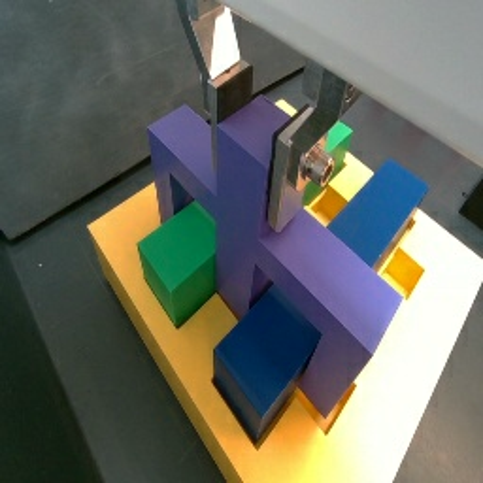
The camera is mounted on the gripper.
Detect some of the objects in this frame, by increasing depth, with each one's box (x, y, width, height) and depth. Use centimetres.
- blue block: [213, 287, 108, 156]; 15.0 cm
- yellow base board: [89, 185, 394, 298]; 16.5 cm
- green block: [138, 202, 77, 126]; 17.9 cm
- blue block: [328, 160, 100, 106]; 21.9 cm
- green block: [302, 121, 51, 85]; 25.3 cm

